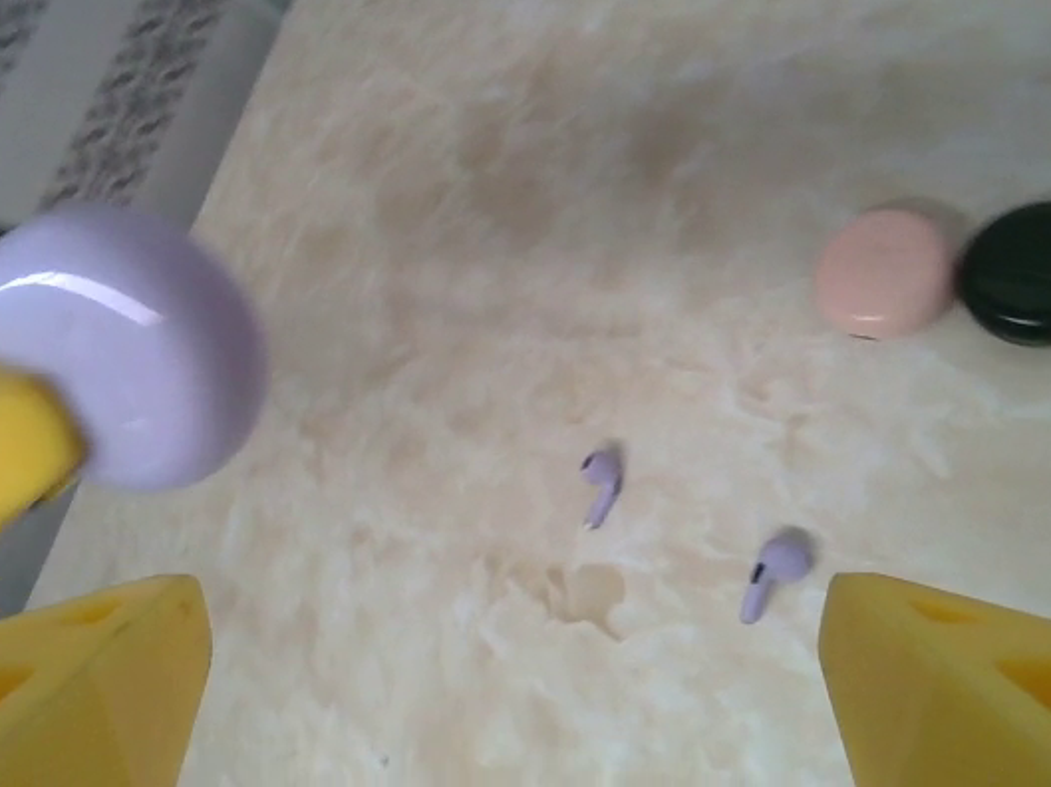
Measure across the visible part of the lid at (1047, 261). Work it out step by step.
Real span ≈ 4.7 cm
Edge pixels: (1047, 203), (1047, 344)
Apparent span = 344 − 203 = 141 px
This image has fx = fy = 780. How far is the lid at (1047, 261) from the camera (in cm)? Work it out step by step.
Distance = focal length × real span ÷ apparent span = 780 × 4.7 ÷ 141 = 26.0 cm
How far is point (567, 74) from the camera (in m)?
0.460
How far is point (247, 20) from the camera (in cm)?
80.9
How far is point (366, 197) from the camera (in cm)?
54.5
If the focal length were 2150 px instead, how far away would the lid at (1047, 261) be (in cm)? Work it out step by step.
Distance = focal length × real span ÷ apparent span = 2150 × 4.7 ÷ 141 = 71.7 cm
